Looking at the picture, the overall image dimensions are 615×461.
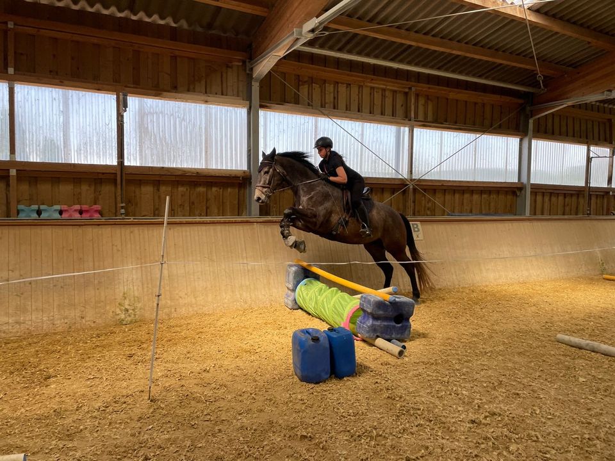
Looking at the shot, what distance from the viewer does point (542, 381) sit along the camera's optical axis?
9.34 feet

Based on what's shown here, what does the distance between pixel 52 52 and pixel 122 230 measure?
3836 millimetres

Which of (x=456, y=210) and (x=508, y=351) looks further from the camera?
(x=456, y=210)

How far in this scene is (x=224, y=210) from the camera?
7.61 meters

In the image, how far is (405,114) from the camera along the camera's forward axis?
364 inches

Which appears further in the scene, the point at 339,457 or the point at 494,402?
the point at 494,402

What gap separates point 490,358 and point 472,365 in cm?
30

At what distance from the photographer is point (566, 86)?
31.6ft

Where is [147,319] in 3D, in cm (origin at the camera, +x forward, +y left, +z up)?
(424, 176, -97)

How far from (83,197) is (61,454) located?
5.57m

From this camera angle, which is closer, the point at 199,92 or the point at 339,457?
the point at 339,457

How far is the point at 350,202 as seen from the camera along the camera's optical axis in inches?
191

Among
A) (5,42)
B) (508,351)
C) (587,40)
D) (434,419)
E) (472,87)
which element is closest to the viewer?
(434,419)

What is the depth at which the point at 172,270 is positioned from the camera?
177 inches

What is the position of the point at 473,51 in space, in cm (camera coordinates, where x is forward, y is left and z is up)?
(827, -354, 383)

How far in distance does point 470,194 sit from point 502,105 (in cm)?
267

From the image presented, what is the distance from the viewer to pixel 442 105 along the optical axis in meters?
9.66

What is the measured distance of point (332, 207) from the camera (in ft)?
15.5

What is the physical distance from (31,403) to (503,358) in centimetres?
354

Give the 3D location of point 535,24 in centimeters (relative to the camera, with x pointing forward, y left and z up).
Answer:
(738, -436, 394)

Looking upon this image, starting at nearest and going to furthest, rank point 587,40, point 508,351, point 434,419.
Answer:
1. point 434,419
2. point 508,351
3. point 587,40

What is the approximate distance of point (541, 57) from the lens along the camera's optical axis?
9086 mm

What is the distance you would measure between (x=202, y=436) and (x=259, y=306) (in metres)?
2.79
